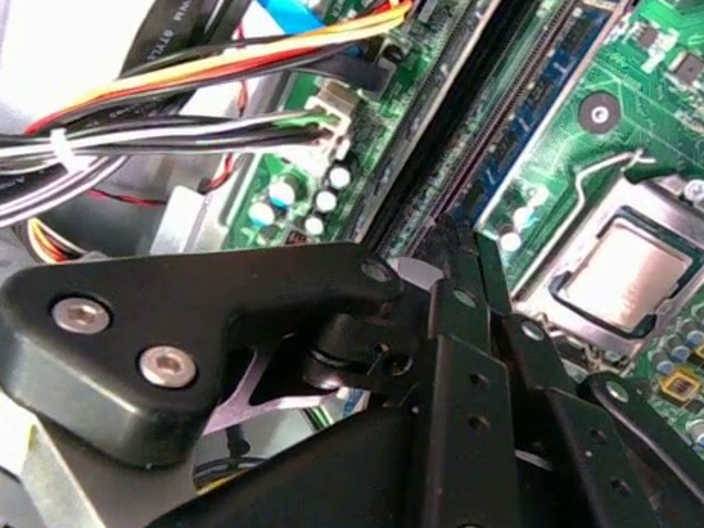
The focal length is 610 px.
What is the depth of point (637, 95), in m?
0.171
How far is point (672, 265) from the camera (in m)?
0.192
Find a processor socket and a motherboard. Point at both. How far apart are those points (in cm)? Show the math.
Processor socket: at (622, 271), depth ≈ 19.4 cm
Motherboard: at (672, 141), depth ≈ 17.7 cm
Difference in the image plane ≈ 3.9 cm
Depth difference = 19.4 - 17.7 = 1.7 cm
Straight-line distance = √(difference in the image plane² + depth difference²) = √(3.9² + 1.7²) = 4.3 cm
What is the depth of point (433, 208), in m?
0.188
